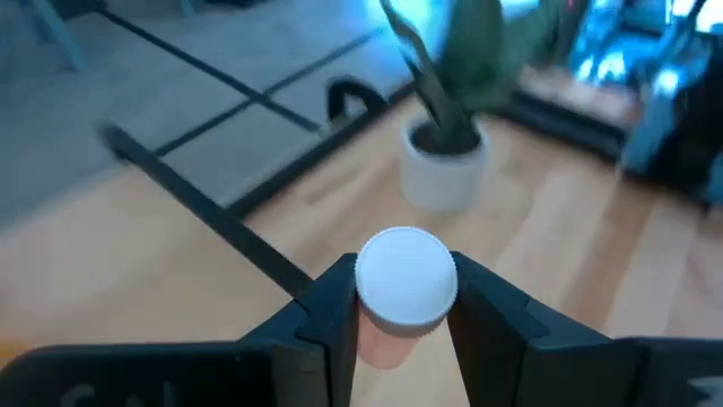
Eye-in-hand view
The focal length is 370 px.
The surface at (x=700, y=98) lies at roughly 39.3cm from the camera.
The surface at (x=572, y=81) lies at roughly 59.2cm from the camera.
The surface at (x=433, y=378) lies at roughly 30.4cm from the camera.
